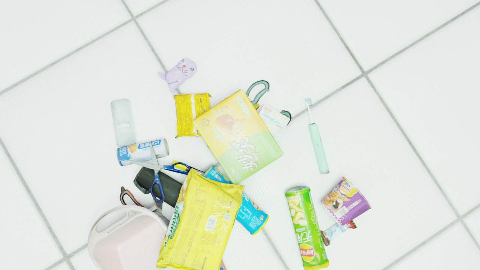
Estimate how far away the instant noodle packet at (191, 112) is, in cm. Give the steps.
Edges: (192, 94), (192, 136)
Real span across the view ~ 12.0 cm
Span in pixels = 136 - 94 = 42 px
Focal length ~ 340 px
Distance from the camera = focal length * real span / span in pixels = 340 * 12.0 / 42 = 97.1 cm
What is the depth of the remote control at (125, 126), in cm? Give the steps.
Edges: (119, 99), (126, 145)
Real span across the view ~ 13.3 cm
Span in pixels = sqrt((126 - 119)**2 + (145 - 99)**2) = 47 px
Distance from the camera = focal length * real span / span in pixels = 340 * 13.3 / 47 = 96.2 cm
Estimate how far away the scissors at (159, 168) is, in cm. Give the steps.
Edges: (127, 160), (164, 194)
Real span across the view ~ 13.0 cm
Span in pixels = sqrt((164 - 127)**2 + (194 - 160)**2) = 50 px
Distance from the camera = focal length * real span / span in pixels = 340 * 13.0 / 50 = 88.4 cm
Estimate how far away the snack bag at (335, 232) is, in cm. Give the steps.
Edges: (322, 240), (352, 221)
Real span across the view ~ 10.0 cm
Span in pixels = sqrt((352 - 322)**2 + (240 - 221)**2) = 36 px
Distance from the camera = focal length * real span / span in pixels = 340 * 10.0 / 36 = 94.4 cm
